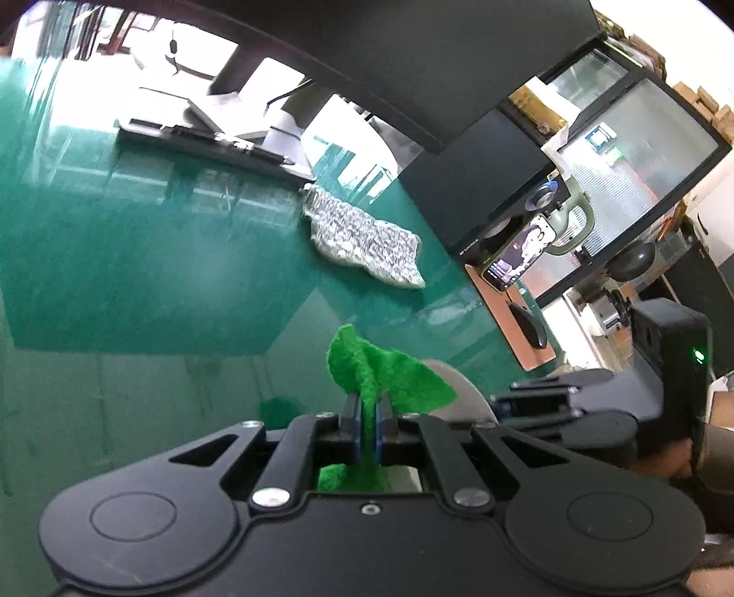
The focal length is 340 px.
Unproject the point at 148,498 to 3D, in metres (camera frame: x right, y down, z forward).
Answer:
(-0.045, 0.036, 0.050)

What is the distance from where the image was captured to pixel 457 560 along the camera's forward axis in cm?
4.3

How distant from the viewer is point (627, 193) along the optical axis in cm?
134.3

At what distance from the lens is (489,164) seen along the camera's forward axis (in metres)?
0.497

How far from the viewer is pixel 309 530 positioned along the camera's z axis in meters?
0.050

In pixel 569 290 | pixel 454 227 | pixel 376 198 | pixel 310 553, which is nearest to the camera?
pixel 310 553

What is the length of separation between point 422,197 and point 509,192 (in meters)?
0.167

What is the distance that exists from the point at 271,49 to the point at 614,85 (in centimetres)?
213.3

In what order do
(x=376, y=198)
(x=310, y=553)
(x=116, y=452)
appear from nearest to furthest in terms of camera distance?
(x=310, y=553)
(x=116, y=452)
(x=376, y=198)

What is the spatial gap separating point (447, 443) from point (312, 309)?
194 millimetres

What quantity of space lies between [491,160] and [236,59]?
1.346 feet

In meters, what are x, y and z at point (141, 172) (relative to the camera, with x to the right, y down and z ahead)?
(-0.186, -0.116, 0.211)

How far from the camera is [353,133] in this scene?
0.667 meters

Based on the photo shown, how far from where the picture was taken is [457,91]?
0.345m

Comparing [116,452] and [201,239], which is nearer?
[116,452]

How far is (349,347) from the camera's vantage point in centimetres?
16.9

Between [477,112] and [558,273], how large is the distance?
1528mm

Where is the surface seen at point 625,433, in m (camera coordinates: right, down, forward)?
(0.135, 0.062, 0.136)

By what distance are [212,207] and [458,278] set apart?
385 mm

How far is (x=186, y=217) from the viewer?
8.78 inches

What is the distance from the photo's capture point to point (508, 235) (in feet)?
1.788

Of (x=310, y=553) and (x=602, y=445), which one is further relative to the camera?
(x=602, y=445)

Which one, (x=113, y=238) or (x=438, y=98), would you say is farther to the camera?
(x=438, y=98)
